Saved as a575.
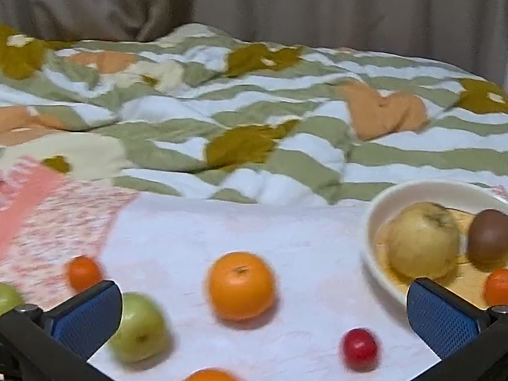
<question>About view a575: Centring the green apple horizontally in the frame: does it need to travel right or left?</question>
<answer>right</answer>
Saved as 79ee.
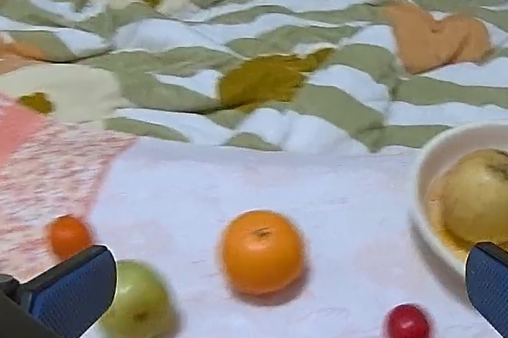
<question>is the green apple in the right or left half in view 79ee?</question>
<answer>left</answer>
